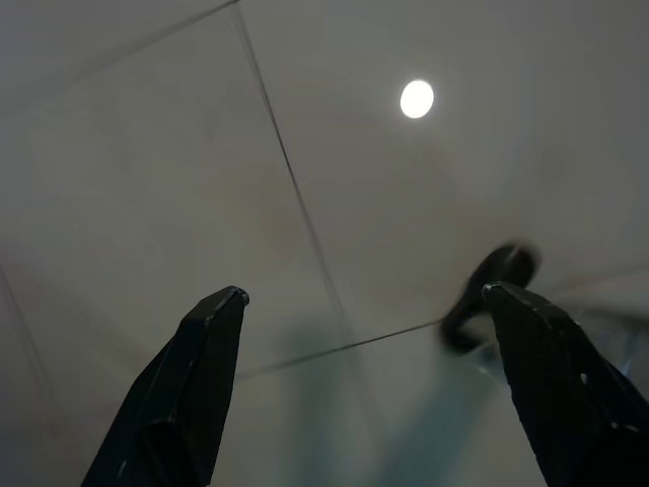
What's the distance from my viewpoint to the spot at pixel (353, 295)?
0.672 m.

From the camera, how far is the spot at pixel (195, 333)?
0.084 m.

i need the depth for the spot at pixel (90, 231)
0.862 m.

please estimate depth for the spot at pixel (291, 160)
0.676 m.

